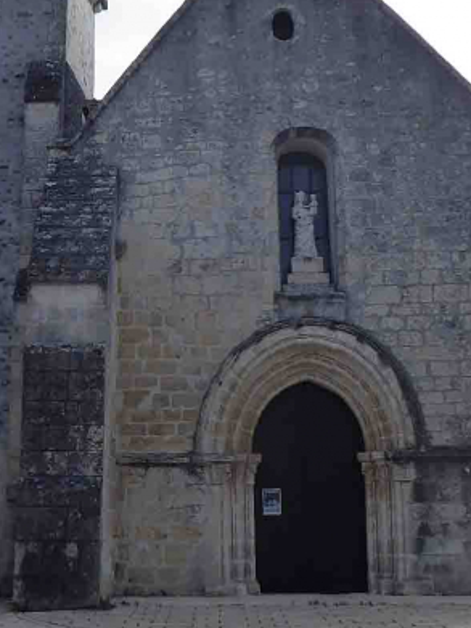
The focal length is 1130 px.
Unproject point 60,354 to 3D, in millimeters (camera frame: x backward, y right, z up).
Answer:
(-14583, -2261, -509)

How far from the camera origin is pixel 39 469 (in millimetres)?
14193

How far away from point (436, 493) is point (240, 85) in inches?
251

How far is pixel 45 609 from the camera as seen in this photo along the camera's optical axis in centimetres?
1402

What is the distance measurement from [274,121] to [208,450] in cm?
482

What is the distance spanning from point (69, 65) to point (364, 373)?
8498 mm

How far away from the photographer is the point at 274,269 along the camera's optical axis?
16.0 metres

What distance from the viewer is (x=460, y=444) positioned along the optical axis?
15.4 m

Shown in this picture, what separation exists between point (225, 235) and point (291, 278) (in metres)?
1.12

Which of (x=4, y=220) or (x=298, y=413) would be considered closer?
(x=298, y=413)

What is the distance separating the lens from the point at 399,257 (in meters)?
16.0

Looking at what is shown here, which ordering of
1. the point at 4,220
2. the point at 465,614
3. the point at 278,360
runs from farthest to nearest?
the point at 4,220
the point at 278,360
the point at 465,614

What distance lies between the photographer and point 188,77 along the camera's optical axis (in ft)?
54.5

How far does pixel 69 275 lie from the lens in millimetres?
14873

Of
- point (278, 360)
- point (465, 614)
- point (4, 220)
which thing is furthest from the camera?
point (4, 220)

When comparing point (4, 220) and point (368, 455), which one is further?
point (4, 220)

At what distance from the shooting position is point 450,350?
1572cm

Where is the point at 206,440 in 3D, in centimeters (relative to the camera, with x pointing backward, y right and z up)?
(-1559, -40, -170)

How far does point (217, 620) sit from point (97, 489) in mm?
2218

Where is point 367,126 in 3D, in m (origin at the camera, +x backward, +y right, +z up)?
(-16.39, 1.92, 2.74)

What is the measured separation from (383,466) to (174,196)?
4.75m

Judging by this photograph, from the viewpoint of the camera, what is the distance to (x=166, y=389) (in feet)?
52.1

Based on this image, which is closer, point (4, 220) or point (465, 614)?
point (465, 614)
